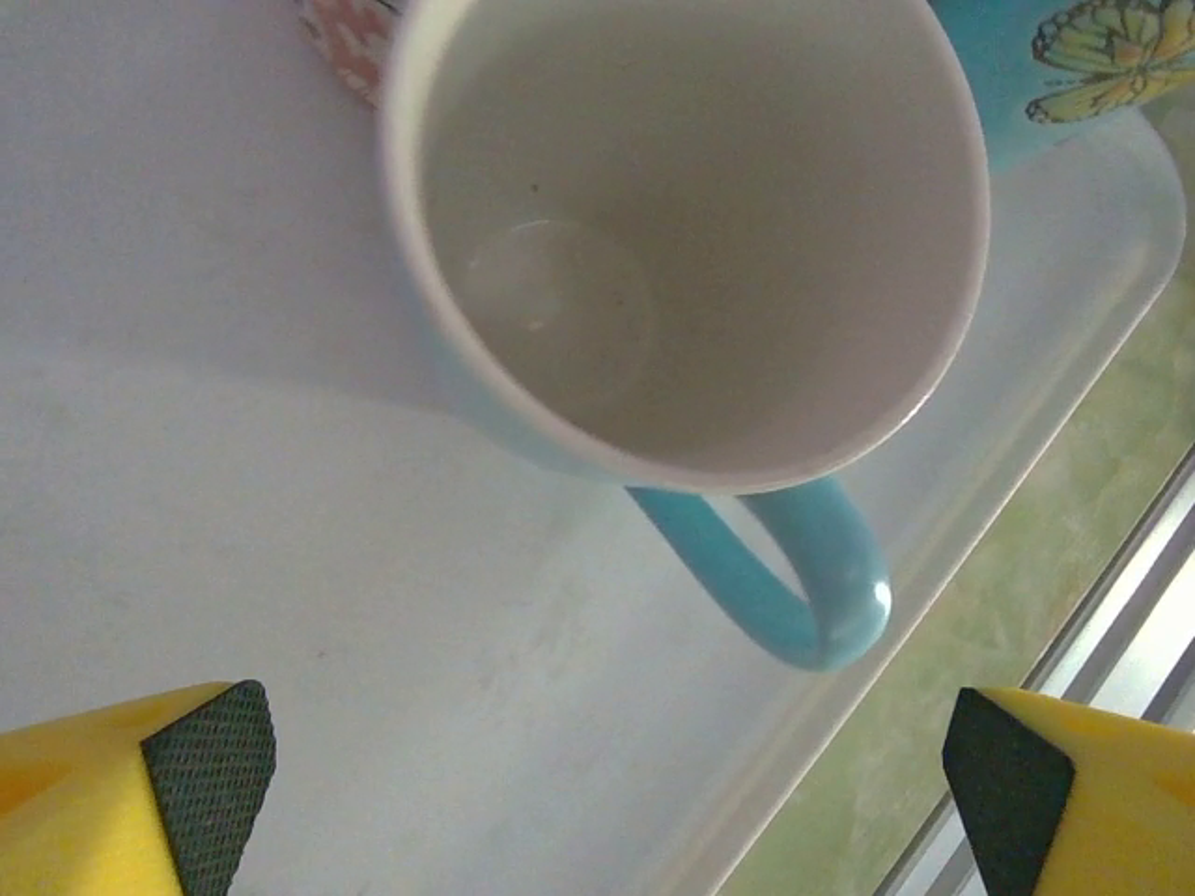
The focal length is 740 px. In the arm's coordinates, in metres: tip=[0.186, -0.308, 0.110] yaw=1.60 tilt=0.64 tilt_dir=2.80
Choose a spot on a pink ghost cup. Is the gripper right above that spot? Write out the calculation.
Pink ghost cup: at (350, 32)
Where the gripper would land: (509, 592)
Error right in the image ≈ -0.041 m
Error up in the image ≈ 0.119 m
Image right, in the arm's axes = (cos(yaw), sin(yaw)) = (cos(1.60), sin(1.60)) = (-0.029, 1.000)
Image up, in the arm's axes = (-sin(yaw), cos(yaw)) = (-1.000, -0.029)
Move = error right × image right + error up × image up = -0.041 × (-0.029, 1.000) + 0.119 × (-1.000, -0.029) = (-0.118, -0.044) m
Target = tip + move = (0.186, -0.308) + (-0.118, -0.044) = (0.068, -0.352) m
Distance to move = √((-0.118)² + (-0.044)²) = 0.126 m
Lined up (within 0.02 m)? 0.126 ≥ 0.02, so no
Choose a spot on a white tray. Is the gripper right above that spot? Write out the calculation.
White tray: at (520, 710)
Where the gripper would land: (509, 592)
Error right in the image ≈ 0.003 m
Error up in the image ≈ -0.030 m
Image right, in the arm's axes = (cos(yaw), sin(yaw)) = (cos(1.60), sin(1.60)) = (-0.029, 1.000)
Image up, in the arm's axes = (-sin(yaw), cos(yaw)) = (-1.000, -0.029)
Move = error right × image right + error up × image up = 0.003 × (-0.029, 1.000) + (-0.030) × (-1.000, -0.029) = (0.030, 0.004) m
Target = tip + move = (0.186, -0.308) + (0.030, 0.004) = (0.216, -0.304) m
Distance to move = √(0.030² + 0.004²) = 0.030 m
Lined up (within 0.02 m)? 0.030 ≥ 0.02, so no
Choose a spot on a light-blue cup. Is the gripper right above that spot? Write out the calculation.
Light-blue cup: at (695, 241)
Where the gripper would land: (509, 592)
Error right in the image ≈ 0.033 m
Error up in the image ≈ 0.080 m
Image right, in the arm's axes = (cos(yaw), sin(yaw)) = (cos(1.60), sin(1.60)) = (-0.029, 1.000)
Image up, in the arm's axes = (-sin(yaw), cos(yaw)) = (-1.000, -0.029)
Move = error right × image right + error up × image up = 0.033 × (-0.029, 1.000) + 0.080 × (-1.000, -0.029) = (-0.081, 0.031) m
Target = tip + move = (0.186, -0.308) + (-0.081, 0.031) = (0.105, -0.277) m
Distance to move = √((-0.081)² + 0.031²) = 0.087 m
Lined up (within 0.02 m)? 0.087 ≥ 0.02, so no
